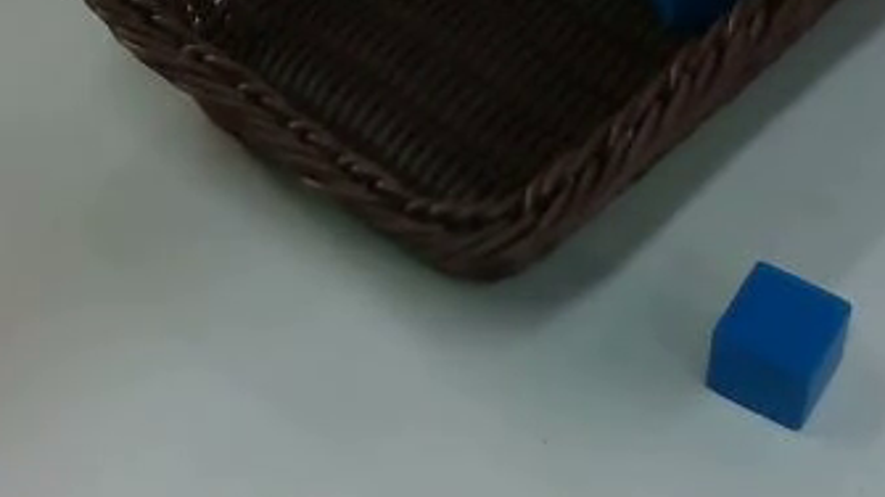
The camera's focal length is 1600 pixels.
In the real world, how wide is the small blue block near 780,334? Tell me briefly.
Just about 0.033 m.

